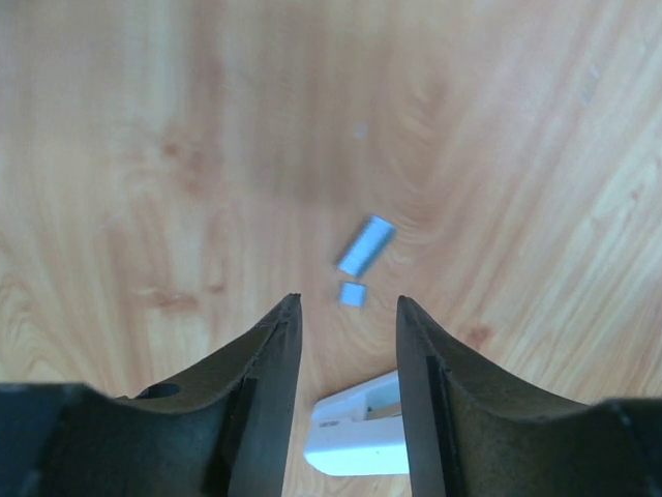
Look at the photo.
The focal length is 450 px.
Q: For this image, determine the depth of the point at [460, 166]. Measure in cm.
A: 18.6 cm
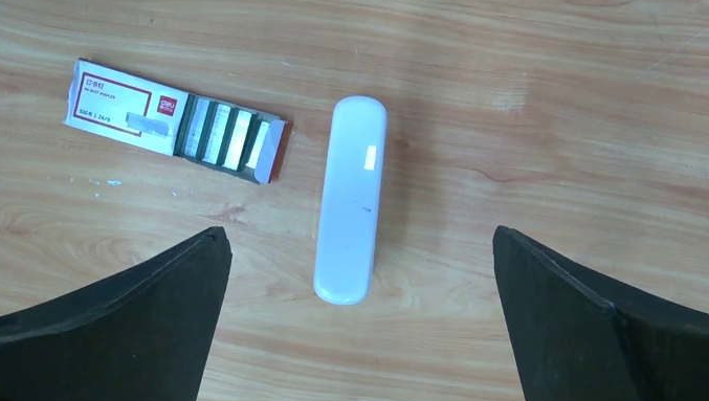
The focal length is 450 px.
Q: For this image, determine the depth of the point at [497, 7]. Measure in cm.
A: 25.1 cm
